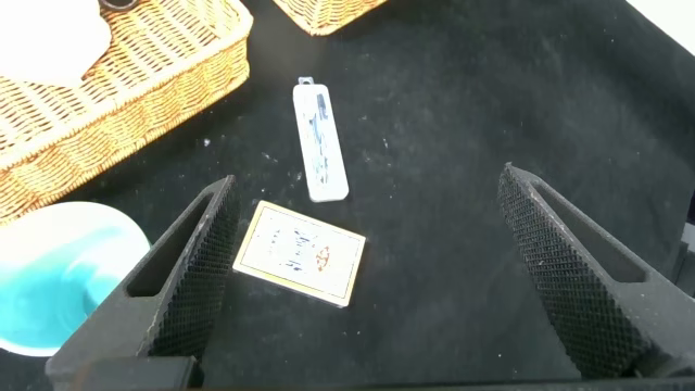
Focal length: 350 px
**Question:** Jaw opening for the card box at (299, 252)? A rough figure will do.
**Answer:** Probably around 6 centimeters.

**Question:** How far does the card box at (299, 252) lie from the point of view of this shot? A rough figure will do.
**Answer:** 29 centimeters.

